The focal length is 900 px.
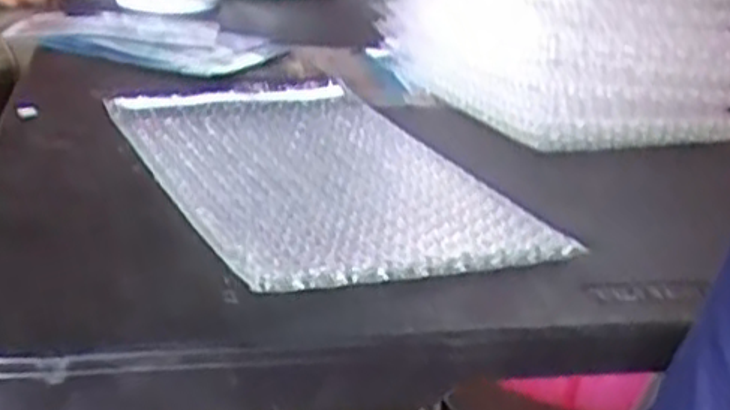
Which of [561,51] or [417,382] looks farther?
[561,51]

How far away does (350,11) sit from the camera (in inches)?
51.58

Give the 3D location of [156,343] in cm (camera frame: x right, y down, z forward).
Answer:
(-8.6, 5.7, 37.1)

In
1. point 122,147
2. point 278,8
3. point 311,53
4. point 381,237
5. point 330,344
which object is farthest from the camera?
point 278,8

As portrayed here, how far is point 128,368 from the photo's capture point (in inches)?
14.49

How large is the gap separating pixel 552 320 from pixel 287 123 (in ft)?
0.949

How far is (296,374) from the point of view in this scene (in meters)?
0.383

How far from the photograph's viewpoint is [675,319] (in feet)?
1.411

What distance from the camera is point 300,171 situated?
0.560 meters

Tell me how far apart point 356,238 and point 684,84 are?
31.2 cm

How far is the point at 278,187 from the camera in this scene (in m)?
0.525

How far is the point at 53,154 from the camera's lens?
1.903ft

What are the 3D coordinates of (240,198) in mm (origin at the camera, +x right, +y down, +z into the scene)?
(-70, -4, 508)

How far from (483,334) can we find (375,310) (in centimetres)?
4.9

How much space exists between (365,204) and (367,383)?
14.3cm

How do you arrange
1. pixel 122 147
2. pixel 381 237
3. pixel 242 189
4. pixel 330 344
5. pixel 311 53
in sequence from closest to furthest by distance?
pixel 330 344 < pixel 381 237 < pixel 242 189 < pixel 122 147 < pixel 311 53

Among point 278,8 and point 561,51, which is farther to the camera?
point 278,8

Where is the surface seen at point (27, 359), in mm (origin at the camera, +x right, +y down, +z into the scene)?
(-134, 62, 357)

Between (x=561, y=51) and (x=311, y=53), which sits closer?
(x=561, y=51)

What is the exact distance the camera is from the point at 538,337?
41.2 cm

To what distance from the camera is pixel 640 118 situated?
0.650 m

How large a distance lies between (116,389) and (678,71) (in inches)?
17.90

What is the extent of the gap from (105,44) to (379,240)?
0.469 m
